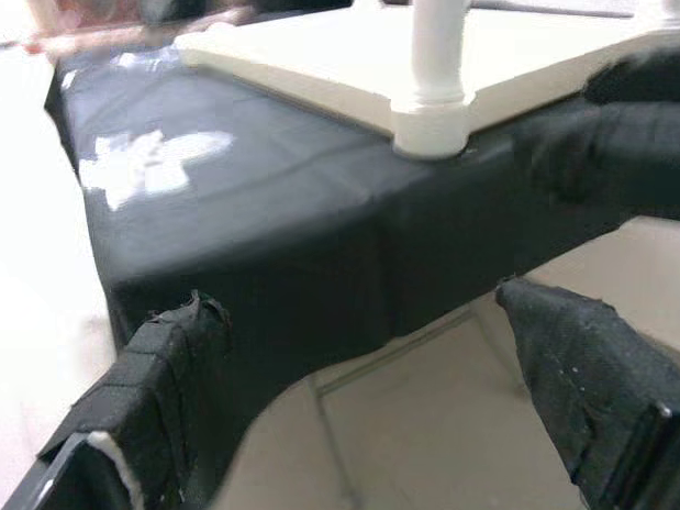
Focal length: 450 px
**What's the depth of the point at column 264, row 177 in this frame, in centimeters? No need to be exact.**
34 centimeters

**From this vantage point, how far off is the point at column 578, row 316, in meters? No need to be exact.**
0.08 meters

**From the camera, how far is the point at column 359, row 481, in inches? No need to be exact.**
32 inches

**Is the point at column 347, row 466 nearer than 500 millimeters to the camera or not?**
Nope

